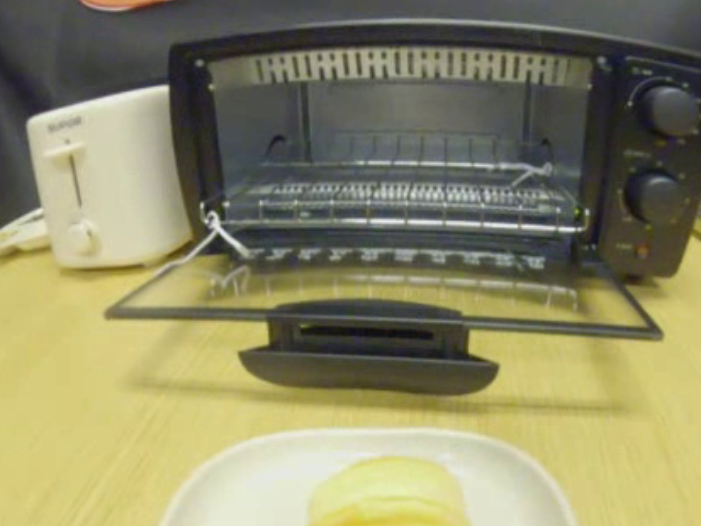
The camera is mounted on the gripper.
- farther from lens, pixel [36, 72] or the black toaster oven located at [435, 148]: pixel [36, 72]
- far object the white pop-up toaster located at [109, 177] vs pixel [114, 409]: white pop-up toaster located at [109, 177]
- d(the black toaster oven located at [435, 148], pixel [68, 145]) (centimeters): 33.5
